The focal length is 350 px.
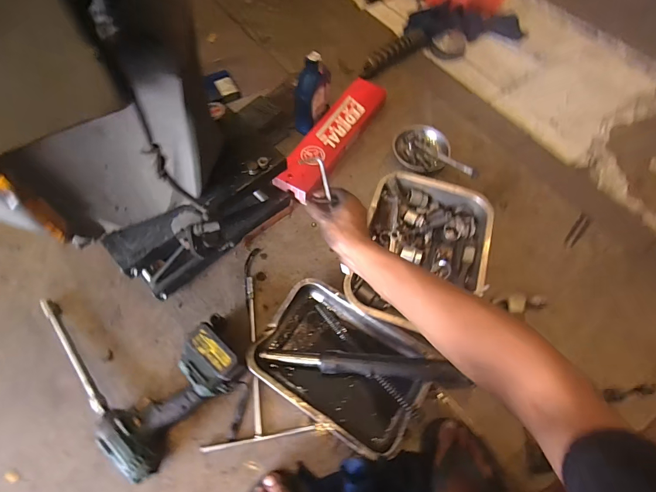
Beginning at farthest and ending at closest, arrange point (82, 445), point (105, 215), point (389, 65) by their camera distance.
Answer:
point (389, 65), point (82, 445), point (105, 215)

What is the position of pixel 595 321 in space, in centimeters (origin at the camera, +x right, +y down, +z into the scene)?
(56.4, 15.8, 72.8)

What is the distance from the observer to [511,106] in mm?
1144

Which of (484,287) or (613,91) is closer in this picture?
(484,287)

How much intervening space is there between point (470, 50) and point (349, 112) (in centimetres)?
62.1

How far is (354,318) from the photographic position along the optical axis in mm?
706

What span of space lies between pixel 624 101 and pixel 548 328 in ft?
3.101

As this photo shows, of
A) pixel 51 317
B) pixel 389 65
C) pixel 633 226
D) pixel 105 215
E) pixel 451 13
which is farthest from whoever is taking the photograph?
pixel 451 13

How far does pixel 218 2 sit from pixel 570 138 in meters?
1.312

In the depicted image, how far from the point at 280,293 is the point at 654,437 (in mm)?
598

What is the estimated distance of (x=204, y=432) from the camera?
2.072ft

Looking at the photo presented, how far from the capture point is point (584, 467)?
22.0cm

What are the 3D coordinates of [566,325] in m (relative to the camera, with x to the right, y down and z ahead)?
(0.516, 0.173, 0.750)

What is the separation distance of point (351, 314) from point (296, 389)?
0.178 metres

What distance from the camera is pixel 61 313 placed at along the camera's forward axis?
0.716 m

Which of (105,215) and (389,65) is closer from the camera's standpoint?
(105,215)

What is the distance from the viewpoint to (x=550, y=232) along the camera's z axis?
858 mm

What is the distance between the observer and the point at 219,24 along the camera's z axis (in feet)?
3.947

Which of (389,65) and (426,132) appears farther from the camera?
(389,65)

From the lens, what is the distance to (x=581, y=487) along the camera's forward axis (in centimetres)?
21.9

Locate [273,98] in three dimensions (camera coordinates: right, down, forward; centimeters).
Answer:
(-15.7, -42.2, 99.1)

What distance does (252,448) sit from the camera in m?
0.618

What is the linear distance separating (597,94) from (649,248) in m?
0.637
